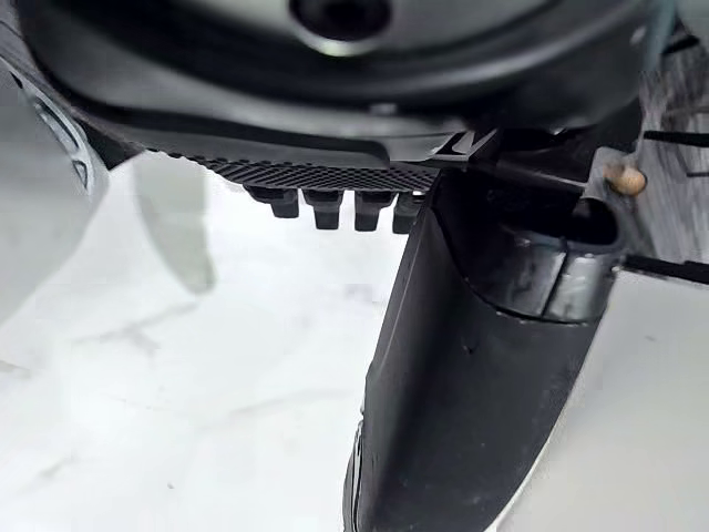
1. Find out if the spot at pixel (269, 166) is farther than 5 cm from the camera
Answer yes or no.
Yes
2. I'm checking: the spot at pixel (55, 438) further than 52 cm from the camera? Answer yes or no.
No
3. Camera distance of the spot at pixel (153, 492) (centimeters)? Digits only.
27.3
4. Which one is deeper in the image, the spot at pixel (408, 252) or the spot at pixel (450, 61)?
spot at pixel (408, 252)
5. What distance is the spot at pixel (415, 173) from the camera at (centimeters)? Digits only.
7.6
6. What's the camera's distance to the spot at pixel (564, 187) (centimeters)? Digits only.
4.7
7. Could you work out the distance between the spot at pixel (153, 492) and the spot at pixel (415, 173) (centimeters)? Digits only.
33.6
